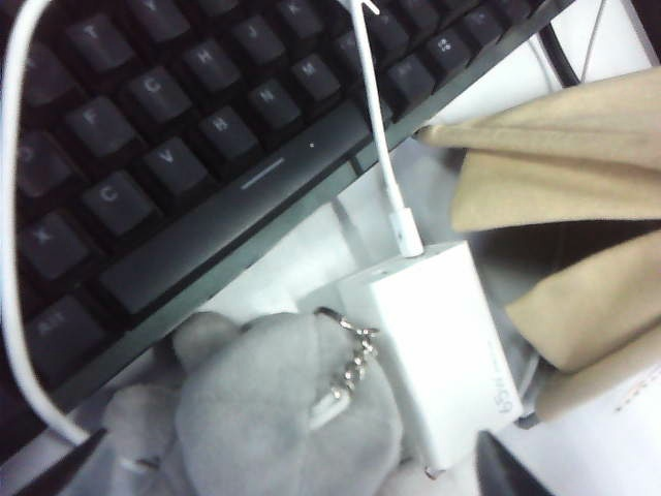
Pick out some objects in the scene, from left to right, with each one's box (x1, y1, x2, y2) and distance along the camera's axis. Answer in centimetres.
white cable: [0, 0, 89, 445], 11.2 cm
black keyboard: [18, 0, 572, 408], 13.4 cm
gray plush toy: [104, 313, 403, 496], 10.8 cm
white cable: [338, 0, 423, 257], 17.0 cm
white power adapter: [339, 242, 523, 472], 15.8 cm
beige fabric pouch: [418, 68, 661, 419], 14.0 cm
black cable: [539, 24, 580, 88], 25.9 cm

